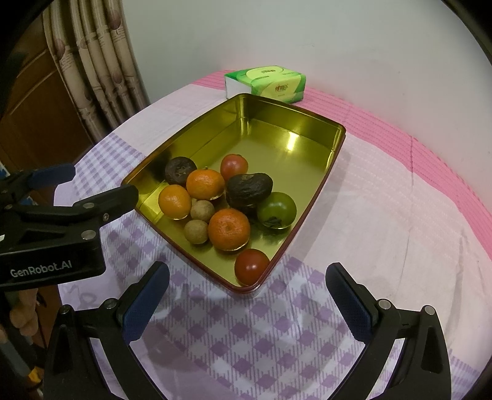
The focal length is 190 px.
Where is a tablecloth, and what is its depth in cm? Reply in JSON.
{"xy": [384, 200], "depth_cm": 20.7}
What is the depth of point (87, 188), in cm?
24.2
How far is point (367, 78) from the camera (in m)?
0.277
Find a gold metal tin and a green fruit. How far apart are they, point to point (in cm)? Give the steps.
Gold metal tin: pixel (277, 123), depth ≈ 27.8 cm
Green fruit: pixel (277, 210), depth ≈ 16.8 cm
Offset in the image plane ≈ 13.9 cm
Depth offset = 27.8 - 16.8 = 11.0 cm
Distance = sqrt(offset in the image plane^2 + depth offset^2) = sqrt(13.9^2 + 11.0^2) = 17.7 cm
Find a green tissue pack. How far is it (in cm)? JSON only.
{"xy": [266, 82], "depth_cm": 27.0}
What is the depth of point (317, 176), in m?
0.228
